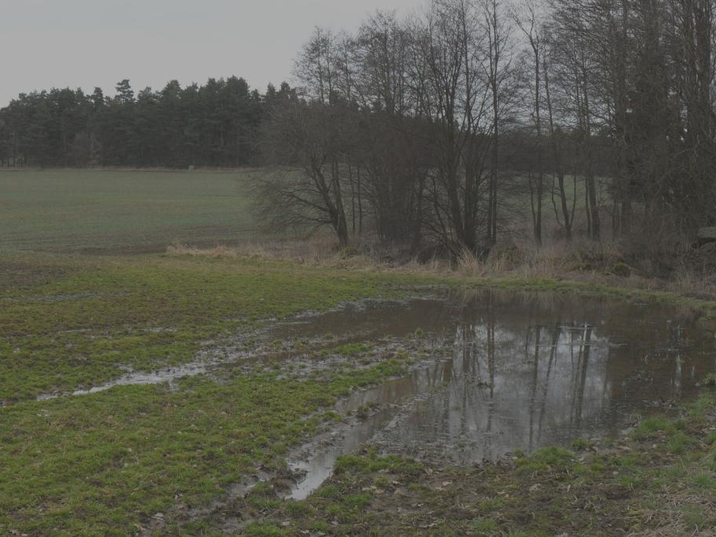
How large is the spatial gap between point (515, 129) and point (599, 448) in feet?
77.5

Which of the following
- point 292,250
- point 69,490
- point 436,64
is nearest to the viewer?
point 69,490

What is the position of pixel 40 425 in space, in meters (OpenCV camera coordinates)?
(-3.95, 1.96, 9.00)

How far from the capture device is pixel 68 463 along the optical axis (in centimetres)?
775

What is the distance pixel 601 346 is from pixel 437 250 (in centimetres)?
1575

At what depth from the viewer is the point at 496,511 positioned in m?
6.87

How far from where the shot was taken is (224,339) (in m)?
15.1

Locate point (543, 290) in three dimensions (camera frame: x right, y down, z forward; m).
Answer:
(5.71, 0.69, 21.98)

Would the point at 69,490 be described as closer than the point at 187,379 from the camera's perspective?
Yes

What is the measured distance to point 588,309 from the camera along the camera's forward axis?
19.2 m

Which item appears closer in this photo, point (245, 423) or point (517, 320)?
point (245, 423)

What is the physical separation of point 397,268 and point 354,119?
30.2ft

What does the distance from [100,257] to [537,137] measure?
65.4 ft

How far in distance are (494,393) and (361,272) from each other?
48.8 ft

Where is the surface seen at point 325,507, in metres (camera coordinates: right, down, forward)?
(-0.32, 2.34, 7.03)

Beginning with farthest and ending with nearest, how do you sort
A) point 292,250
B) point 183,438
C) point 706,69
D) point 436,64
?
1. point 292,250
2. point 436,64
3. point 706,69
4. point 183,438

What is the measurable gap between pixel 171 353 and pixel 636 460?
8.68 m

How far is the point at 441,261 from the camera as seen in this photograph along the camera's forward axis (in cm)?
2922

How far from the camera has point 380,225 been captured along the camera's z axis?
33.7 m

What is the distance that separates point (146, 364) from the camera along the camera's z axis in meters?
12.8

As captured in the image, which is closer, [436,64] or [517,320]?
[517,320]

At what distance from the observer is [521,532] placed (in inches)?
248

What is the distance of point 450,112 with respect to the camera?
28.9m
